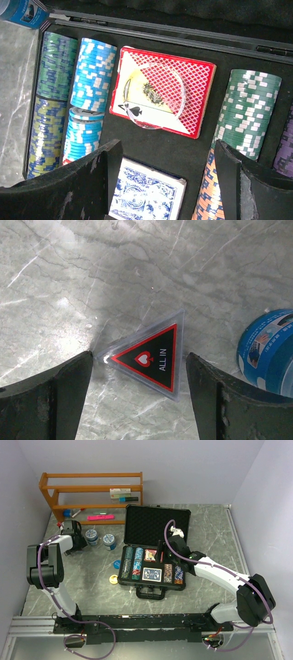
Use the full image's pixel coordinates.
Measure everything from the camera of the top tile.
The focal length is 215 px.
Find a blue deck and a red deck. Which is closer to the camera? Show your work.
Blue deck: at (146, 198), depth ≈ 20.7 cm
Red deck: at (198, 94), depth ≈ 18.1 cm
Depths: 18.1 < 20.7
Closer to the camera: red deck
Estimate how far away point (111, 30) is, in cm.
21.2
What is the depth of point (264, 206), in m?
0.064
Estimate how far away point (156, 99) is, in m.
0.191
